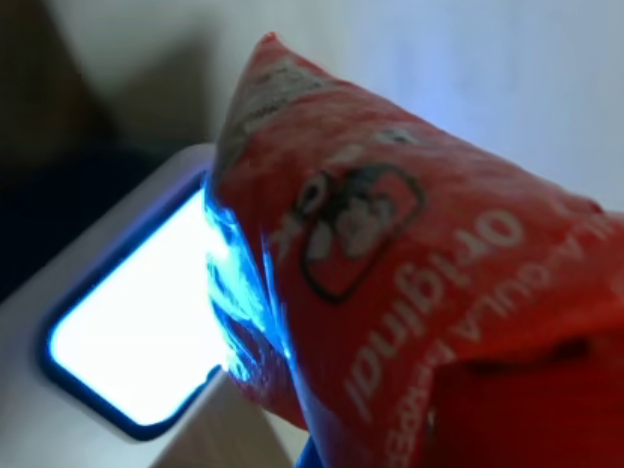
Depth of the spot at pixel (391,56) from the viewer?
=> That's 18 cm.
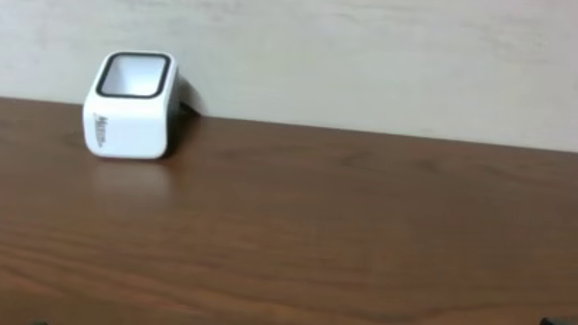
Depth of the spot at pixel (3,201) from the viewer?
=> That's 43 cm.
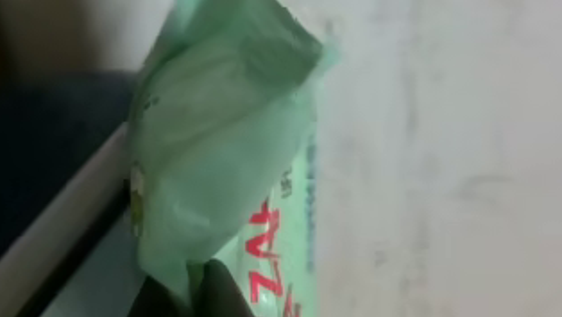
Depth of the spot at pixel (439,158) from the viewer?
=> That's 21 cm.
